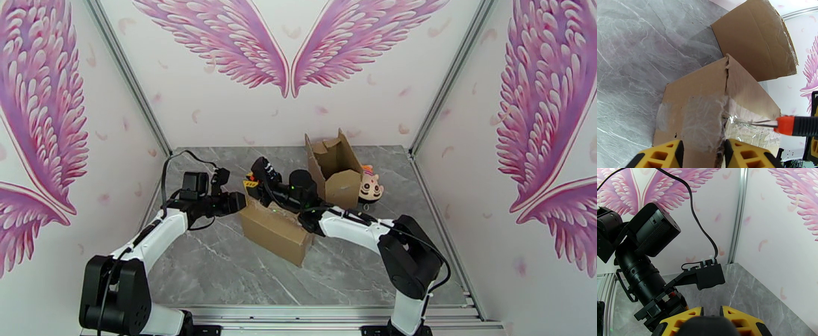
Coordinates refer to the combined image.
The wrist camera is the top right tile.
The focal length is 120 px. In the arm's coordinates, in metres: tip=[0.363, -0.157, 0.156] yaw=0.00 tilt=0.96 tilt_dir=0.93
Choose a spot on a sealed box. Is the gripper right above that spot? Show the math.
Sealed box: pixel (696, 94)
Going straight down, the gripper lands at: (675, 133)
Offset right in the picture: about 0.015 m
Offset up in the picture: about 0.049 m
Picture right, in the arm's axes = (cos(yaw), sin(yaw)) = (cos(0.00), sin(0.00)) = (1.000, 0.000)
Picture up, in the arm's axes = (-sin(yaw), cos(yaw)) = (0.000, 1.000)
Move = offset right * picture right + offset up * picture up = 0.015 * (1.000, 0.000) + 0.049 * (0.000, 1.000) = (0.015, 0.049) m
Target = tip + move = (0.363, -0.157) + (0.015, 0.049) = (0.378, -0.108) m
Distance to move = sqrt(0.015^2 + 0.049^2) = 0.051 m
Lined up (within 0.02 m)? 0.051 >= 0.02, so no
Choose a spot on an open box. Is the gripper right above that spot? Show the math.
Open box: pixel (754, 36)
Going straight down, the gripper lands at: (675, 133)
Offset right in the picture: about 0.189 m
Offset up in the picture: about 0.222 m
Picture right, in the arm's axes = (cos(yaw), sin(yaw)) = (cos(0.00), sin(0.00)) = (1.000, 0.000)
Picture up, in the arm's axes = (-sin(yaw), cos(yaw)) = (0.000, 1.000)
Move = offset right * picture right + offset up * picture up = 0.189 * (1.000, 0.000) + 0.222 * (0.000, 1.000) = (0.189, 0.222) m
Target = tip + move = (0.363, -0.157) + (0.189, 0.222) = (0.552, 0.065) m
Distance to move = sqrt(0.189^2 + 0.222^2) = 0.292 m
Lined up (within 0.02 m)? 0.292 >= 0.02, so no
